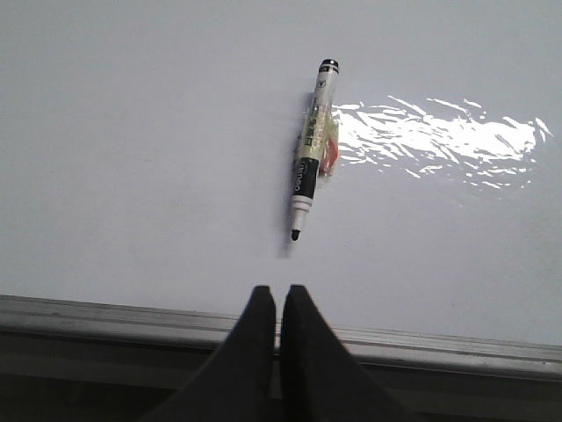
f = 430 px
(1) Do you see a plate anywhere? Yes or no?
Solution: No.
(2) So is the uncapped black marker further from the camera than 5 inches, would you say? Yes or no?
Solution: Yes.
